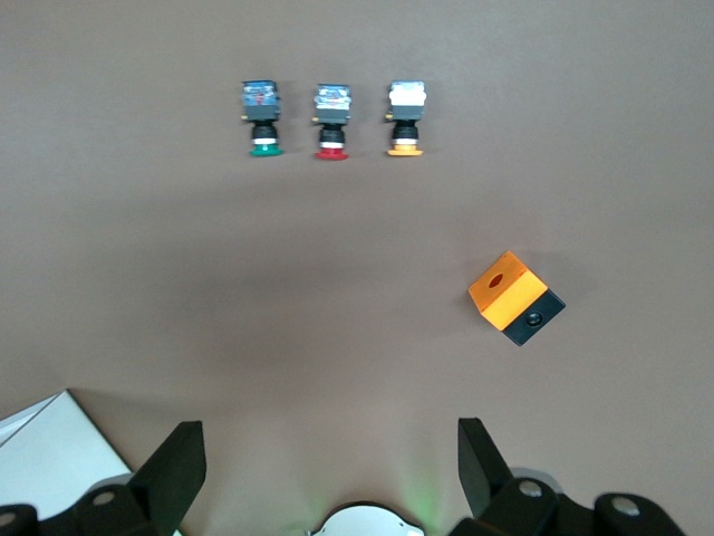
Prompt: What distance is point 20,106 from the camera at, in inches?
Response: 19.5

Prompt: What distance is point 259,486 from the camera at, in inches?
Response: 26.8

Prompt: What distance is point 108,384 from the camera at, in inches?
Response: 24.5

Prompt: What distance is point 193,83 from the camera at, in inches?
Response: 19.0

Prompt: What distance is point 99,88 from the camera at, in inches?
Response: 19.2

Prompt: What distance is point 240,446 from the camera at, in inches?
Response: 25.7

